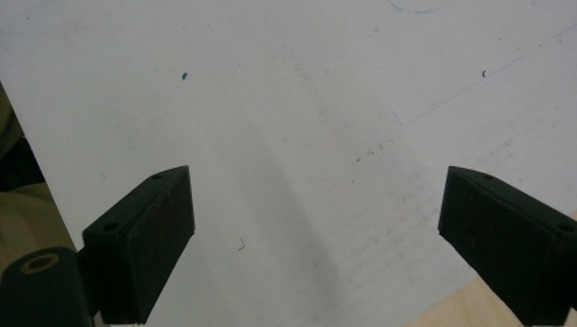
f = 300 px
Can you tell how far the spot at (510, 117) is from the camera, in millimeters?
237 mm
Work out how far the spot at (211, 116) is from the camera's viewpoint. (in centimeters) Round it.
23 cm
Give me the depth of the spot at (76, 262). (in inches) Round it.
2 in
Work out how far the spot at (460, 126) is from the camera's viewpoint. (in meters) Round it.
0.23 m
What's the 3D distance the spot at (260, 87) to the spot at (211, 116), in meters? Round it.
0.04 m
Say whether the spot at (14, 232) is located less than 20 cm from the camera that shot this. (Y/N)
N
